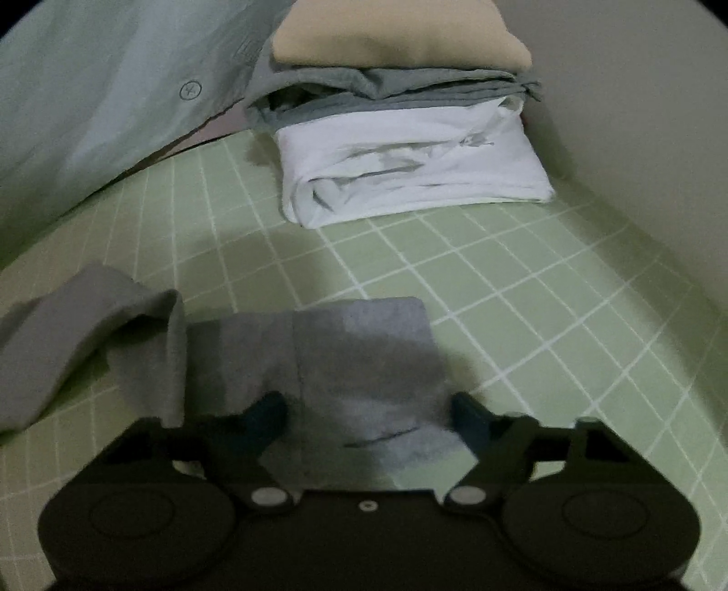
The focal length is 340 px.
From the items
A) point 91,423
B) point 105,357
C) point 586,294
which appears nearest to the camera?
point 91,423

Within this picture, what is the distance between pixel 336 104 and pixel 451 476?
24.1 cm

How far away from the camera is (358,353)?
0.563 feet

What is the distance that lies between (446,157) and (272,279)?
0.157 metres

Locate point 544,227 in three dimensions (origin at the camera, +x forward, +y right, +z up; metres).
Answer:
(0.244, 0.138, 0.071)

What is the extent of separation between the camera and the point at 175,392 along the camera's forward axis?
14.4cm

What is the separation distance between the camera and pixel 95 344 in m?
0.151

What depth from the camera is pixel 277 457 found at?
136mm

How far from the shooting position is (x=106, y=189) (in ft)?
1.081

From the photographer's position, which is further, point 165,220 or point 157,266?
point 165,220

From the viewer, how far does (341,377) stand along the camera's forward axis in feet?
0.534

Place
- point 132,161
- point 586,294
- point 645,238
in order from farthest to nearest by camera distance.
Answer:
point 132,161 → point 645,238 → point 586,294

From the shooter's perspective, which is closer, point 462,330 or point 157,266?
point 462,330

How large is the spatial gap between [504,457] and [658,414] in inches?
5.98

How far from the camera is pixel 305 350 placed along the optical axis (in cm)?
17.3

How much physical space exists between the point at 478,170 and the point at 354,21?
15.2 cm

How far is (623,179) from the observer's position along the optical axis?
9.60 inches

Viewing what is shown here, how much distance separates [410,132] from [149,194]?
0.939 feet

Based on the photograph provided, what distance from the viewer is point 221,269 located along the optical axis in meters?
0.216

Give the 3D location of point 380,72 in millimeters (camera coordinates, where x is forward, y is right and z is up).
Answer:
(195, 6, 169)

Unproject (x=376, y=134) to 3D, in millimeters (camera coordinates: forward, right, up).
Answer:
(209, 3, 122)

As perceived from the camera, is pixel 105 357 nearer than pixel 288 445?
No

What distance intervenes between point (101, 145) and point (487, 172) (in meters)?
0.432
